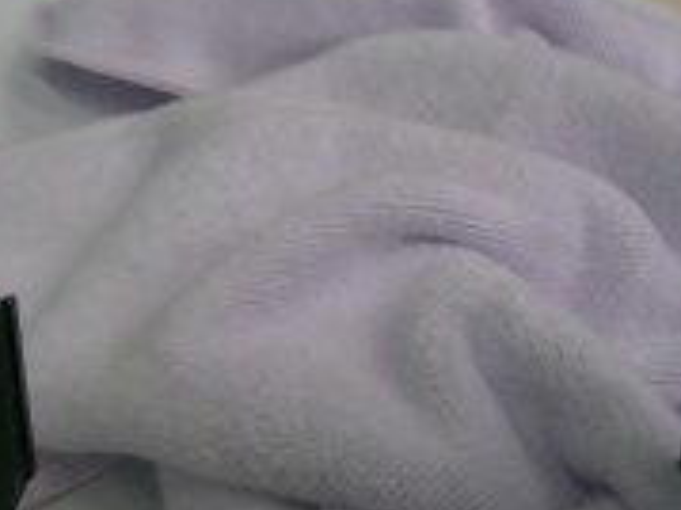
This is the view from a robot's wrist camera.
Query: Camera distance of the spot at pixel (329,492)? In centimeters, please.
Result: 11.0 cm
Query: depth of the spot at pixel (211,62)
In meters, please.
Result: 0.218 m
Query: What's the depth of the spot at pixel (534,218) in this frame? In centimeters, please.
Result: 13.9 cm
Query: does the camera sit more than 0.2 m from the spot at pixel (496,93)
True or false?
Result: False
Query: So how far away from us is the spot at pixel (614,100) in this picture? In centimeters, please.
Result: 16.2 cm
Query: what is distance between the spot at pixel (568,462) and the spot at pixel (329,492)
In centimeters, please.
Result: 3.1 cm
